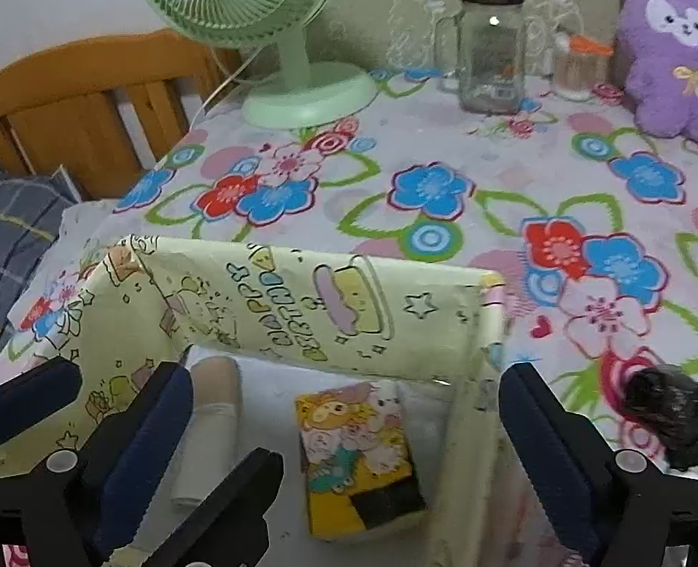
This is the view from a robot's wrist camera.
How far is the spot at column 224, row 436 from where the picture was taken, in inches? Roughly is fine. 9 in
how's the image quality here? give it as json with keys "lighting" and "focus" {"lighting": "indoor, a bit dim", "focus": "slightly soft"}
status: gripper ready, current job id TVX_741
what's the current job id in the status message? the current job id is TVX_741.
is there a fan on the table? yes, there's a fan standing near the back of the table.
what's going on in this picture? black gripper fingers are held over an open box with a cartoon-print packet and a pale tube-like item inside, on a table with a flowery cover.
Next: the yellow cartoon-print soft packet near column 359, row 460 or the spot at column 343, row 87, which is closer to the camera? the yellow cartoon-print soft packet near column 359, row 460
